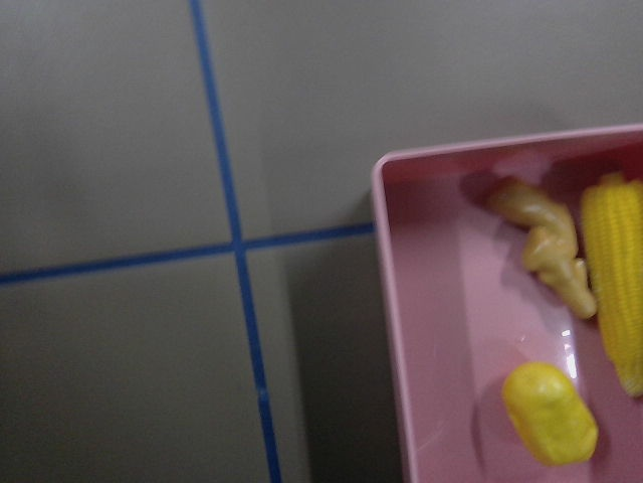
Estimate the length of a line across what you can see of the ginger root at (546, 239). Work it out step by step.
Actual span ~ 13.7 cm
Edges: (509, 177), (592, 315)
Span in pixels = sqrt((592 - 509)**2 + (315 - 177)**2) = 161 px
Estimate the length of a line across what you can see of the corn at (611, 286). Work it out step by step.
Actual span ~ 15.8 cm
Edges: (611, 174), (611, 360)
Span in pixels = 360 - 174 = 186 px
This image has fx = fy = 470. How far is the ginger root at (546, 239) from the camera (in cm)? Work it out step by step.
Distance from the camera = focal length * actual span / span in pixels = 470 * 13.7 / 161 = 40.0 cm
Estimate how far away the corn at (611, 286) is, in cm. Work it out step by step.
Distance from the camera = focal length * actual span / span in pixels = 470 * 15.8 / 186 = 39.9 cm
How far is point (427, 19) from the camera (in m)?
0.41
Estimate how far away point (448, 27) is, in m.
0.41
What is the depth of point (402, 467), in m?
0.42
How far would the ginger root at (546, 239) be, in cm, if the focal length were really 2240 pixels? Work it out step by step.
Distance from the camera = focal length * actual span / span in pixels = 2240 * 13.7 / 161 = 190.6 cm
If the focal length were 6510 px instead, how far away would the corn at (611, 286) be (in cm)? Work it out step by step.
Distance from the camera = focal length * actual span / span in pixels = 6510 * 15.8 / 186 = 553.0 cm
